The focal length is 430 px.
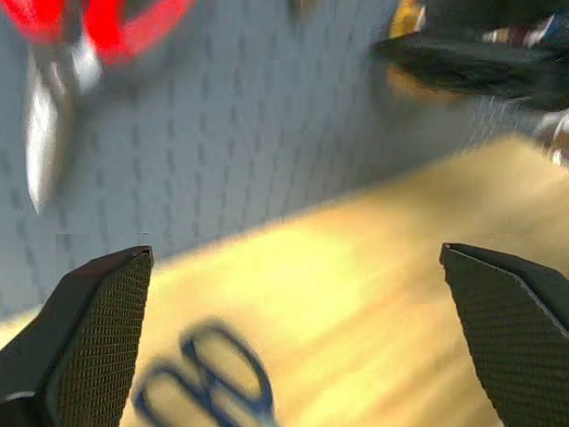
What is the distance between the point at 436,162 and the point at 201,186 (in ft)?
1.001

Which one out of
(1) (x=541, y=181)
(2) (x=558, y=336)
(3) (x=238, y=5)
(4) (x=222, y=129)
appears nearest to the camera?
(2) (x=558, y=336)

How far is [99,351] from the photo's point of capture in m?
0.069

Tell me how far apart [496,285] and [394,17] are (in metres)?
0.323

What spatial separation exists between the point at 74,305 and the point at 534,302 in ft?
0.251

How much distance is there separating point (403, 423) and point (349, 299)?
0.098 m

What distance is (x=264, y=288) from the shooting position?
332 millimetres

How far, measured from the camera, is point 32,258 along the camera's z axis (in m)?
0.281

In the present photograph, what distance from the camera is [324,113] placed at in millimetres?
379

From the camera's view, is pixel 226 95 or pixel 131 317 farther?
pixel 226 95

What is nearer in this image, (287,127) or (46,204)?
(46,204)

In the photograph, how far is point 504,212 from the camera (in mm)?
471

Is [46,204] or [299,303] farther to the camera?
[299,303]

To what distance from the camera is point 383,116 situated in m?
0.438

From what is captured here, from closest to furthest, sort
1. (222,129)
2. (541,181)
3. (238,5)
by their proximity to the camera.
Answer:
(238,5) < (222,129) < (541,181)

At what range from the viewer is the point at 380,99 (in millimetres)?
418

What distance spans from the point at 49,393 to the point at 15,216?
24.1 cm

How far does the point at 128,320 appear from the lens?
8.5cm

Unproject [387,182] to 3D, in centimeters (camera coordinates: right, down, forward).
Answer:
(11.0, -3.3, 46.5)

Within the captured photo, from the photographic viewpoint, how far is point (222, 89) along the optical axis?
0.293 meters

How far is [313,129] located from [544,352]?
328mm

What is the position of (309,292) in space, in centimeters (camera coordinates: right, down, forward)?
(1.9, 6.2, 33.8)

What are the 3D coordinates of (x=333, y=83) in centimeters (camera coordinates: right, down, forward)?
(4.1, -10.9, 36.2)
